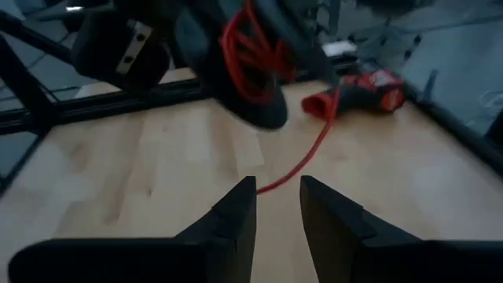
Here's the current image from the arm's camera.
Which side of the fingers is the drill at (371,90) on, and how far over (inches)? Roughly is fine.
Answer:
Measured left/right from the fingertips, the drill at (371,90) sits 8 inches right.
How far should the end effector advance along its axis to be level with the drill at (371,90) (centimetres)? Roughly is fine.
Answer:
The along-axis distance from the fingertips to the drill at (371,90) works out to 35 centimetres.
